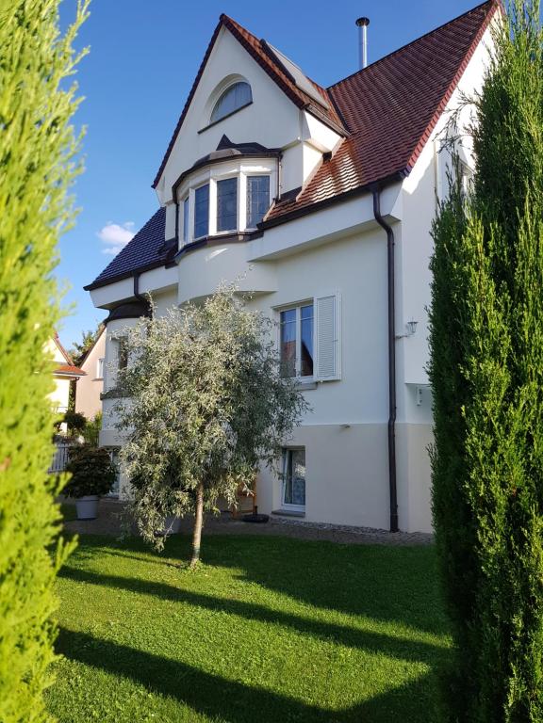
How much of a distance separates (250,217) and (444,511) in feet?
37.8

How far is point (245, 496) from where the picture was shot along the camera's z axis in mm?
13320

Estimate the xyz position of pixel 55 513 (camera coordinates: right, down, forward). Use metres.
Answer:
(-0.78, 0.55, 2.06)

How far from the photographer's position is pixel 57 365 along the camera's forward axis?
2.41 meters

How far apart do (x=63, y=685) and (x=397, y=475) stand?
24.0ft

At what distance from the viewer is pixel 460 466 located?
3.46 meters

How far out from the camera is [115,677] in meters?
4.81

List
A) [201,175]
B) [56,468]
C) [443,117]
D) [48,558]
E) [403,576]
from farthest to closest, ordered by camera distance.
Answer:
[56,468], [201,175], [443,117], [403,576], [48,558]

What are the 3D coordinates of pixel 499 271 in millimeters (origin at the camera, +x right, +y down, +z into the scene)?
(1440, -570, 3639)

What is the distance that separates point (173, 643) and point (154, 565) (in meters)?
3.19

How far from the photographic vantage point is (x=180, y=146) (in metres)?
17.3

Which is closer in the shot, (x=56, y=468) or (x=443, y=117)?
(x=443, y=117)

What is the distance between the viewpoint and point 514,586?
320 cm

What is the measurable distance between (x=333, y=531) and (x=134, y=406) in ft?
16.1

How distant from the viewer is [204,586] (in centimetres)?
731

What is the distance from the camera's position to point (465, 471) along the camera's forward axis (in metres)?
3.40

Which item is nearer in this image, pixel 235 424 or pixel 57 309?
pixel 57 309

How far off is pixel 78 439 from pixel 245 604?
73.6 ft

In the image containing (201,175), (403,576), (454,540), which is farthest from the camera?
(201,175)

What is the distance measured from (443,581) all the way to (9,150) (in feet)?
10.8

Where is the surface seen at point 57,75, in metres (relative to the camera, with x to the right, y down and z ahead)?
(-0.88, -1.17, 2.35)

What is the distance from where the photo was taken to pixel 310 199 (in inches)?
507

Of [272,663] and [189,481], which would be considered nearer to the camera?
[272,663]
